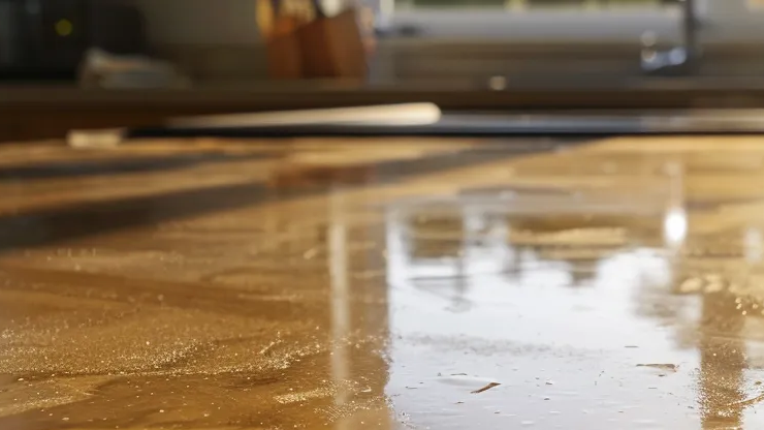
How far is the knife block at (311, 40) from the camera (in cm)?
308.6
